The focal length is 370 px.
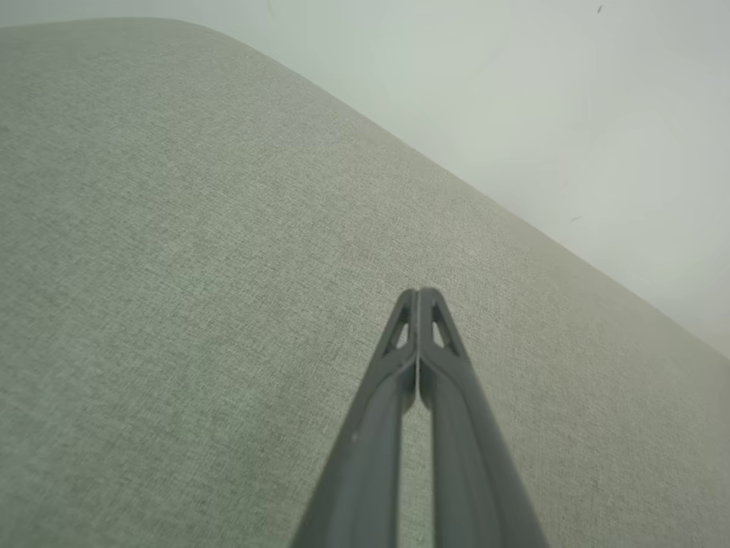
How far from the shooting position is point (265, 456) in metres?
0.155

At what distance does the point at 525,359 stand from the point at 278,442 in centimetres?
17.3

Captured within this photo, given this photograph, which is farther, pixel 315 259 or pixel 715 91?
pixel 715 91

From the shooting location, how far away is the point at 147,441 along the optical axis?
0.145 meters

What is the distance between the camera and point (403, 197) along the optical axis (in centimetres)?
32.2

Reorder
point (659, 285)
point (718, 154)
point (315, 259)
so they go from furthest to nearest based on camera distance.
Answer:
point (659, 285), point (718, 154), point (315, 259)

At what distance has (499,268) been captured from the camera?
31.0cm

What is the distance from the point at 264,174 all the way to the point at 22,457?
19.1 cm

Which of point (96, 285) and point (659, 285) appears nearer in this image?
point (96, 285)

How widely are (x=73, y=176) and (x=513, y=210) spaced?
1.948ft

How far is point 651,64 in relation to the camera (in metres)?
0.464

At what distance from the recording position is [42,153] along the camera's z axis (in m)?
0.206

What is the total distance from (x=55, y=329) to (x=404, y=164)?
30.7cm

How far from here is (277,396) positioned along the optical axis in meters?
0.170

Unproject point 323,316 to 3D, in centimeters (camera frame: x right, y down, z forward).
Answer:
(-2.2, 2.3, 20.4)

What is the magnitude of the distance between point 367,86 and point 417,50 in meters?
0.091

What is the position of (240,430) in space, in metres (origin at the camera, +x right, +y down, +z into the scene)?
(-0.052, 0.066, 0.157)

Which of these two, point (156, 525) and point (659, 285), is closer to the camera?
point (156, 525)

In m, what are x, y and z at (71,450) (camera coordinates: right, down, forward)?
(-0.104, 0.062, 0.135)

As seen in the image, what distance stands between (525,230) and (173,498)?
0.410 m

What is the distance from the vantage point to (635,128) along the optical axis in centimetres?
50.9

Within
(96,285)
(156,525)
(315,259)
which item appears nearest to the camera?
(156,525)

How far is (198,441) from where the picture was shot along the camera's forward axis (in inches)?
5.91
